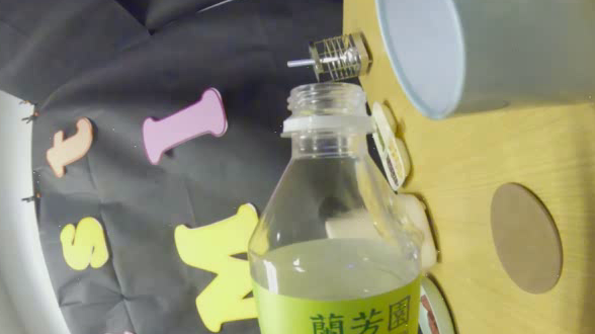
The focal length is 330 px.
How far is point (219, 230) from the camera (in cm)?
78.3
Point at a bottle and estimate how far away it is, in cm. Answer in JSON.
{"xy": [336, 242], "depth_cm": 9.8}
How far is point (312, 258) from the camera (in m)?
0.097
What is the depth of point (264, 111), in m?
0.745
